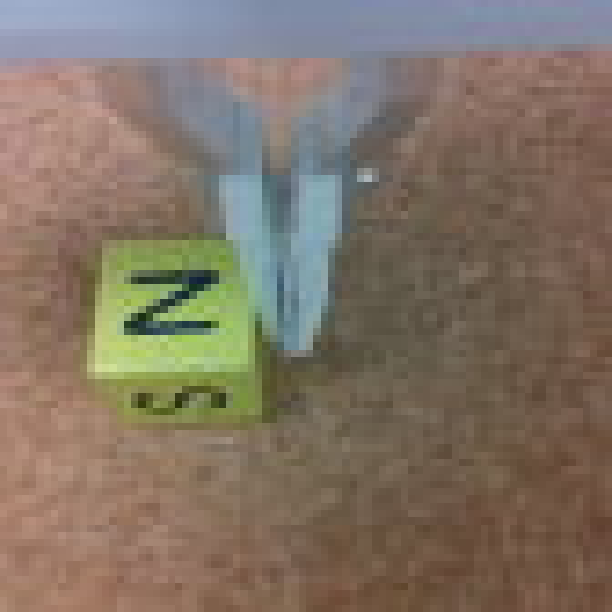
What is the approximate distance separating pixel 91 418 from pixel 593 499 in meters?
0.124

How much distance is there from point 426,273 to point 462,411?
0.041 meters

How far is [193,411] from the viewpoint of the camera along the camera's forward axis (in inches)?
7.20

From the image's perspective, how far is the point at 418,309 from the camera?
0.207m

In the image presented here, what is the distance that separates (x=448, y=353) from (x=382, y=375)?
1.8 cm

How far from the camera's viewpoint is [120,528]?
181 millimetres

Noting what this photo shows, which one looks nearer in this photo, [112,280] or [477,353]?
[112,280]

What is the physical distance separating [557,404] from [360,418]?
5.0 centimetres

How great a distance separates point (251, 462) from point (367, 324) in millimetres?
48

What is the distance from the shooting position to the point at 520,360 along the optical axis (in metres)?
0.200

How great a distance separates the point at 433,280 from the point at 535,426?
0.048 m

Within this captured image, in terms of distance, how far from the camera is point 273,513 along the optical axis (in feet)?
0.597

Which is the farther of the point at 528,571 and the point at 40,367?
the point at 40,367

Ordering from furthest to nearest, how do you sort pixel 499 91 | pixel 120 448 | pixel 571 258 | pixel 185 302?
1. pixel 499 91
2. pixel 571 258
3. pixel 120 448
4. pixel 185 302

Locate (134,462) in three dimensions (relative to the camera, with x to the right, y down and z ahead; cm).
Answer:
(-4.4, 3.8, 18.8)

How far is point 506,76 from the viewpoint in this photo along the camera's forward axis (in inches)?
9.68

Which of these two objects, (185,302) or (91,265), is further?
(91,265)

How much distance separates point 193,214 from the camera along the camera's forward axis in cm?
22.2

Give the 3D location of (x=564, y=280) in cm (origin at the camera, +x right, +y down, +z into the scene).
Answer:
(6.9, -0.7, 21.1)

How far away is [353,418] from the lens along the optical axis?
0.193 meters

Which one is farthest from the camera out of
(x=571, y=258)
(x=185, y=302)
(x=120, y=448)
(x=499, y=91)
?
(x=499, y=91)

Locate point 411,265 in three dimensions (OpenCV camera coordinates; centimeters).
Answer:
(2.7, -1.2, 21.4)

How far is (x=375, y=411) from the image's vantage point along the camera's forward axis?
0.194m
